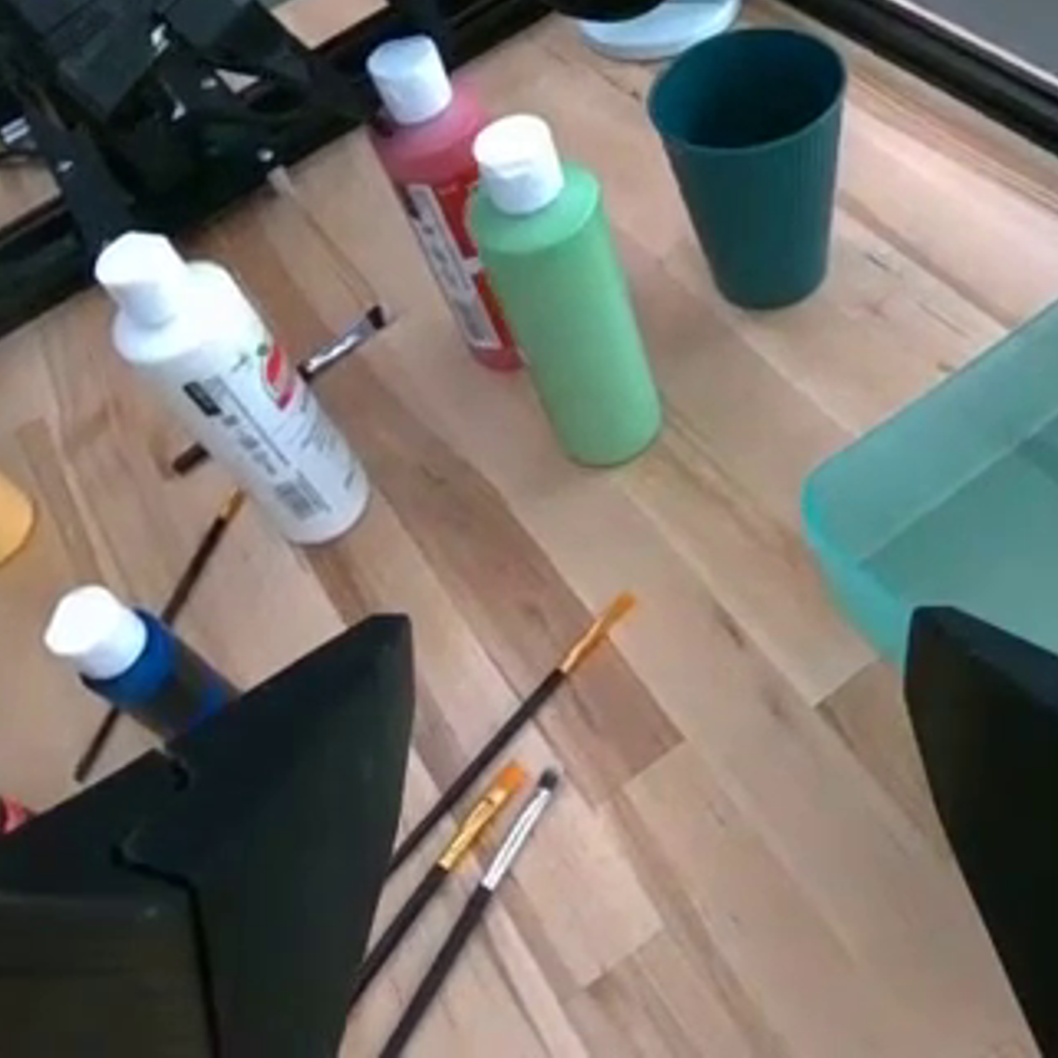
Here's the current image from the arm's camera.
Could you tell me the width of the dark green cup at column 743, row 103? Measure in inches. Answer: 2.6 in
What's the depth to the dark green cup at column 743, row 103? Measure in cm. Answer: It's roughly 47.9 cm from the lens.
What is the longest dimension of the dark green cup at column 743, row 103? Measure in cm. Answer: 12.2 cm, roughly.
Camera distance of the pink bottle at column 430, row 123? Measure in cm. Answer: Depth: 42.2 cm.
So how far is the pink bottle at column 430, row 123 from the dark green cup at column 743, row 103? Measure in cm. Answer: ~14.7 cm
